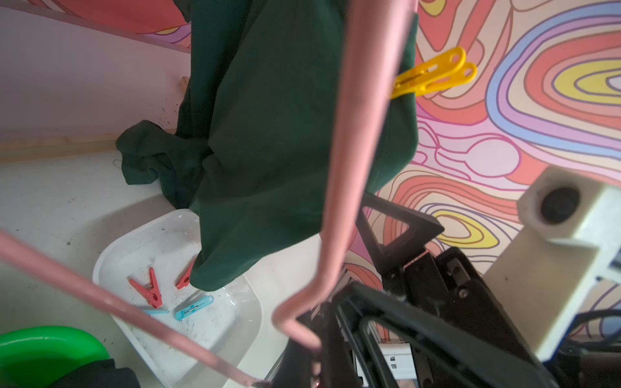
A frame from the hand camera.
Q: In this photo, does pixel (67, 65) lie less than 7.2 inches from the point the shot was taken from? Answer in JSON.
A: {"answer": false}
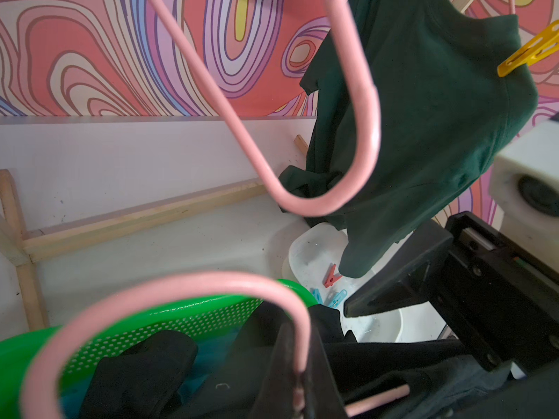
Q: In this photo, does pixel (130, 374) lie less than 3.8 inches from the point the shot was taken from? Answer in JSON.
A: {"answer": false}
